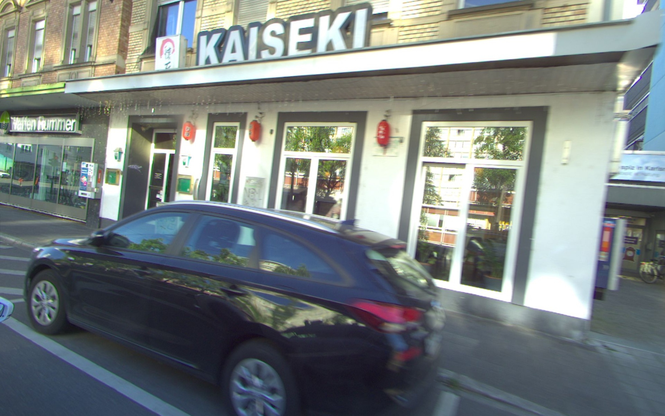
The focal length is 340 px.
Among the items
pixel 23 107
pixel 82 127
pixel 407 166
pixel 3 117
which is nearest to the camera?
pixel 407 166

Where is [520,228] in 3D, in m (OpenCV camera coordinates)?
(2.97, 0.17, 5.44)

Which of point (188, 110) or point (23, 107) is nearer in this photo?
point (188, 110)

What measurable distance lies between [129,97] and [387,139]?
7.10 meters

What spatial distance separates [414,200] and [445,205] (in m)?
5.17

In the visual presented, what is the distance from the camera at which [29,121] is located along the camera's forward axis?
40.3 feet

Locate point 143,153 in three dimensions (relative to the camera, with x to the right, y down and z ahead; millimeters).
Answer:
(-5807, -1869, 10402)

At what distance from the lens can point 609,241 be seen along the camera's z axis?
5064 millimetres

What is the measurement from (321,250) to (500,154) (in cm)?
902

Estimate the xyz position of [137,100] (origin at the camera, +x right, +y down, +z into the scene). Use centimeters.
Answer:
(-524, -300, 912)

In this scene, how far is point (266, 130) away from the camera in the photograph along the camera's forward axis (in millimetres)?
7815

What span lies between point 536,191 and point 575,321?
6.34 feet

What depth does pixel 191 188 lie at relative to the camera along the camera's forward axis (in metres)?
8.77

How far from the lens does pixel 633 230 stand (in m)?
19.2

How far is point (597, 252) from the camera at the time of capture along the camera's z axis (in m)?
5.00

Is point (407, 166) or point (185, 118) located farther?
point (185, 118)

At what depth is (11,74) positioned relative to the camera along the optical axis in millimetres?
13944

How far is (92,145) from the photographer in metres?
10.7

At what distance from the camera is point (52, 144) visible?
11854 millimetres

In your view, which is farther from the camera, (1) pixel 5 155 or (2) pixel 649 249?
(2) pixel 649 249

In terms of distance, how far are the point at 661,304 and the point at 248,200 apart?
10.4 metres

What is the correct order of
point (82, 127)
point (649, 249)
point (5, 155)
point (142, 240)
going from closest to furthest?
point (142, 240)
point (82, 127)
point (5, 155)
point (649, 249)

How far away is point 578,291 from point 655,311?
450cm
